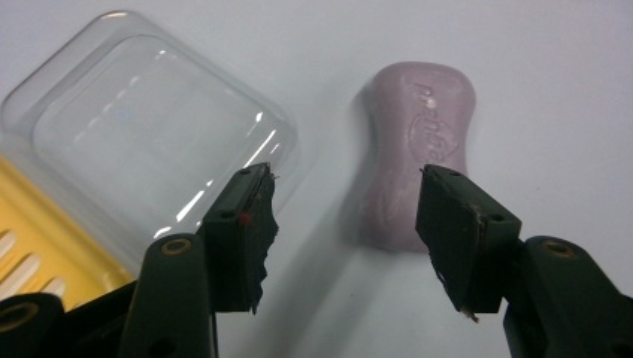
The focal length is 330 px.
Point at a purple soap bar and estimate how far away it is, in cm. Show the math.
Pixel: (420, 93)
Opposite edges: (412, 249), (424, 63)
Apparent size = √((424 - 412)² + (249 - 63)²) = 186 px
True size ≈ 8.6 cm
Distance from the camera = focal length · true size / apparent size = 330 · 8.6 / 186 = 15.3 cm
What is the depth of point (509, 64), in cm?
18.6
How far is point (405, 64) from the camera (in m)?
0.15
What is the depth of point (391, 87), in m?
0.15
